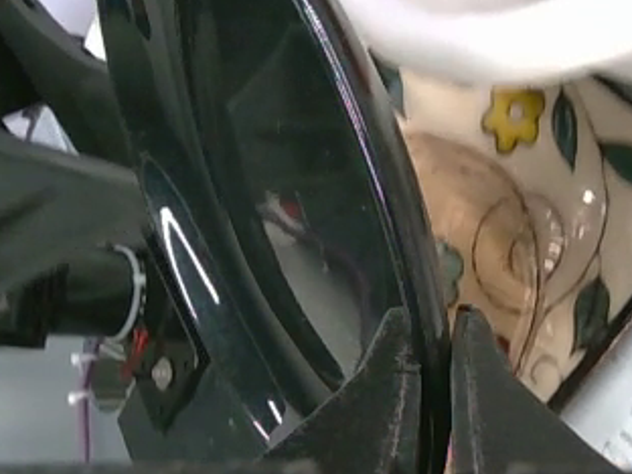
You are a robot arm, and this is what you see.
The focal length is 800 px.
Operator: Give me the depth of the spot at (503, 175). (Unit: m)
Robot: Roughly 0.322m from the viewpoint.
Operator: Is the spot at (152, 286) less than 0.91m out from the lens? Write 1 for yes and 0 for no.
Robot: 1
